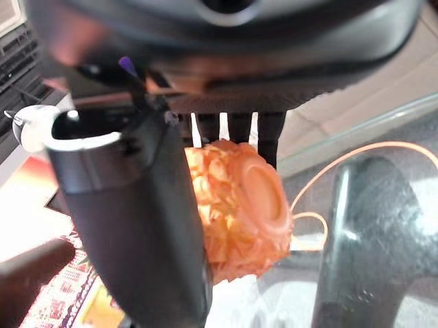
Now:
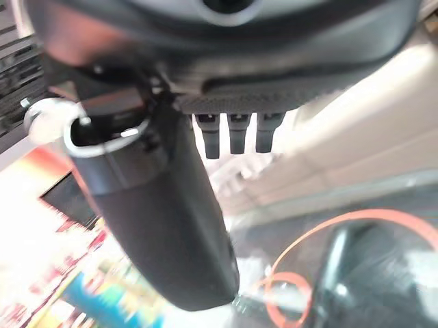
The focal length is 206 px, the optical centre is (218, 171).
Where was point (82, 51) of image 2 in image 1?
on the gripper
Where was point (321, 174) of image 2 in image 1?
[317, 127]
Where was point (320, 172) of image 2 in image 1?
[316, 126]
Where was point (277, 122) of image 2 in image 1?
on the gripper
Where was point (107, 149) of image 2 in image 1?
moved
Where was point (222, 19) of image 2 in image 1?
on the gripper
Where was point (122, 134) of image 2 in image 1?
moved
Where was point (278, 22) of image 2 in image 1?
on the gripper
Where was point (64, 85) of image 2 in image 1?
on the gripper
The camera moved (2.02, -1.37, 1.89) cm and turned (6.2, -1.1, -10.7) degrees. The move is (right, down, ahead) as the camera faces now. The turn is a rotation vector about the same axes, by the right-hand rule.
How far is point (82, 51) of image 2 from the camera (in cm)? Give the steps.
Same point in image 1: it moves with the camera, so can't triangulate
Depth ≈ 4.6 cm
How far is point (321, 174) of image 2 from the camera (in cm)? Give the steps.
Same point in image 1: (317, 127)
Lens distortion: small
With the camera's turn undone = (317, 127) rotated by (-6.2, 1.1, 10.7) degrees = (325, 169)
Parallax in y = 169 − 174 = -5 px, too small to triangulate
Depth ≈ 56.9 cm
